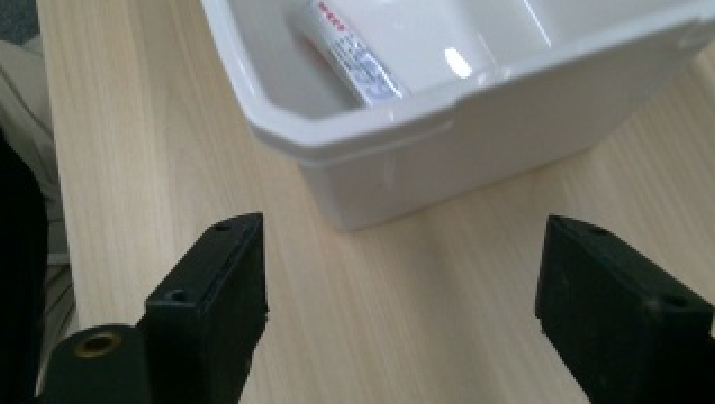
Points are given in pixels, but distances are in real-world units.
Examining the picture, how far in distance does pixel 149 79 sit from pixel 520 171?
212 millimetres

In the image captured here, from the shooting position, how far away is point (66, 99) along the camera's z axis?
27.8 cm

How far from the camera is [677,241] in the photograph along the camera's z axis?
9.83 inches

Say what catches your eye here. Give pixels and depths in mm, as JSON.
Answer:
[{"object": "small tube", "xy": [345, 48], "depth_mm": 254}]

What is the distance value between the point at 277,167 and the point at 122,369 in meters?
0.208

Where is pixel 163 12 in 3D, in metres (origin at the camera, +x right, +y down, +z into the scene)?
(-0.117, -0.114, 0.295)

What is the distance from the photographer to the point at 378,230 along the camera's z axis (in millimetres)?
253

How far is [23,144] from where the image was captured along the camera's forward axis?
362 millimetres

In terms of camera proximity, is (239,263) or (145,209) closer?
(239,263)

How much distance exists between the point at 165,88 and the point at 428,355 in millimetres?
205

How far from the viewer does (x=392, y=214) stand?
0.799ft

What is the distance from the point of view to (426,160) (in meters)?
0.185

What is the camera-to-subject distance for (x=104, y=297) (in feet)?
0.799

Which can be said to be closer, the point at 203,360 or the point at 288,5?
the point at 203,360

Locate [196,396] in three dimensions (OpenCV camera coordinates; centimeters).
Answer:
(-2.3, 2.8, 7.1)

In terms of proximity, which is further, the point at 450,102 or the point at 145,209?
the point at 145,209

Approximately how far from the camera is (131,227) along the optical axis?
25.5 centimetres

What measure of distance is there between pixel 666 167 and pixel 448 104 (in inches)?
7.77
